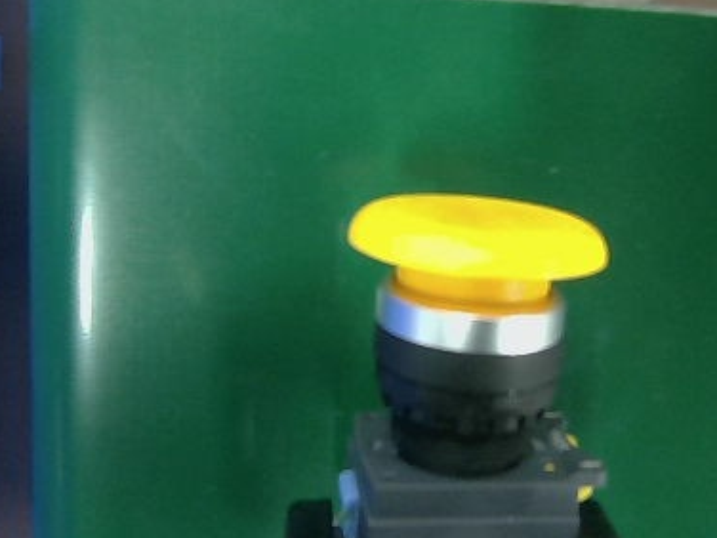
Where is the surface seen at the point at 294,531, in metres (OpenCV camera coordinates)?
(-0.010, 0.043, 0.146)

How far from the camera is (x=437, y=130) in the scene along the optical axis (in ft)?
0.547

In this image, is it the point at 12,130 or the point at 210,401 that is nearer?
the point at 210,401

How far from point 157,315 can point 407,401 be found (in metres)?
0.059

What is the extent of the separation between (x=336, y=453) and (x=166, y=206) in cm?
5.8

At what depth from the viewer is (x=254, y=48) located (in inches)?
6.33

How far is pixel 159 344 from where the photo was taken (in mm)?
168

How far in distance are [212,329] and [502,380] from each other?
0.212 feet

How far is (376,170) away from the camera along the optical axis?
167 millimetres

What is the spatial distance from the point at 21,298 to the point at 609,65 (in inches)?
6.18

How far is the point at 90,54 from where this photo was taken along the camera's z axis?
158 millimetres

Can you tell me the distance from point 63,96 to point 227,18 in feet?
0.107

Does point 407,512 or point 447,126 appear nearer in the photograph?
point 407,512

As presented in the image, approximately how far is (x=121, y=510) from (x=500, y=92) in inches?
4.25

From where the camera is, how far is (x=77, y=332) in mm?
167

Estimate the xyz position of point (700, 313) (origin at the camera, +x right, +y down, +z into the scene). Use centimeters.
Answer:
(7.0, 0.9, 17.9)

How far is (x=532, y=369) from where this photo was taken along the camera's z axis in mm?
128

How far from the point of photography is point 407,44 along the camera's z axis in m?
0.163

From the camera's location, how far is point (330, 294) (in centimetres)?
17.0

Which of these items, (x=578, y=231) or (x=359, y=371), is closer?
(x=578, y=231)

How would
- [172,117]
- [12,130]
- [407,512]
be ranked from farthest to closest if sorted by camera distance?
[12,130], [172,117], [407,512]

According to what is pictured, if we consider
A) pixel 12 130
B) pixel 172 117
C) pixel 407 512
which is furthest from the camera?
pixel 12 130

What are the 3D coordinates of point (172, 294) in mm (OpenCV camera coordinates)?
(-35, 5, 167)
